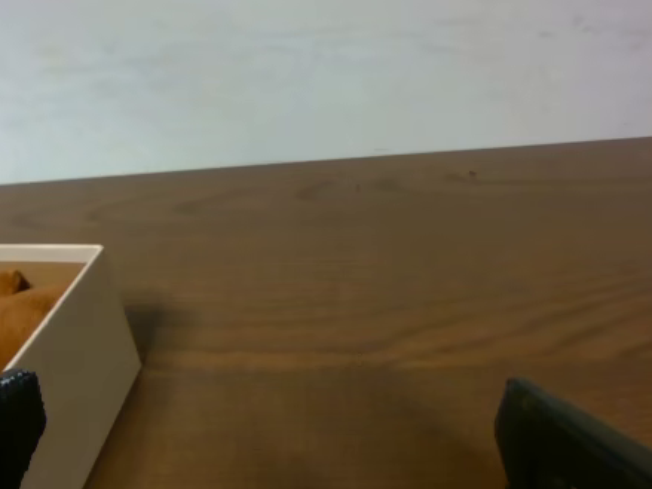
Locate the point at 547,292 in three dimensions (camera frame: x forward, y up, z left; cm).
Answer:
(38.6, -3.5, -16.4)

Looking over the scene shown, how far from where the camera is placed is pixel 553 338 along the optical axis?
0.344 meters

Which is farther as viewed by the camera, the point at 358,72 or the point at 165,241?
the point at 358,72

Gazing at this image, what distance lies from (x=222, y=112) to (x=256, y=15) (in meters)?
0.117

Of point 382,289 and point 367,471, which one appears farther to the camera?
point 382,289

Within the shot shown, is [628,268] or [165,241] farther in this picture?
[165,241]

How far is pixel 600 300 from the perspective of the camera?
0.375m

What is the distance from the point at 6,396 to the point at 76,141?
0.581 metres

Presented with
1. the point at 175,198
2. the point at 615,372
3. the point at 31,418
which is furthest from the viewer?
the point at 175,198

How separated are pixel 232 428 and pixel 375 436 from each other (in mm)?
83

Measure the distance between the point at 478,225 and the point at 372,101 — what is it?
0.674 feet

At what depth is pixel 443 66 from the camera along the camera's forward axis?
1.852ft

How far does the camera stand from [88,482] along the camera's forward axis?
255 mm

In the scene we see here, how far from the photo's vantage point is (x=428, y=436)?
0.281 m

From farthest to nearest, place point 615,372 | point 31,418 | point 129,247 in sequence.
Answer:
point 129,247, point 615,372, point 31,418

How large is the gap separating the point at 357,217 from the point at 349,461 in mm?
267

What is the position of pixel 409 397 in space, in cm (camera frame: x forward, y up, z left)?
(30.3, -9.3, -4.9)

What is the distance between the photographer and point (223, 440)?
0.907ft

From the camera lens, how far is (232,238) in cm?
46.5

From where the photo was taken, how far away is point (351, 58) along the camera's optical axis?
55.0 cm

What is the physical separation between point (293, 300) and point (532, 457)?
0.300 meters

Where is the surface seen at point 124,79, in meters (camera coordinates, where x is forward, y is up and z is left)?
(0.539, 0.195, 0.238)

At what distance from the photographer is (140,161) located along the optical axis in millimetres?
596
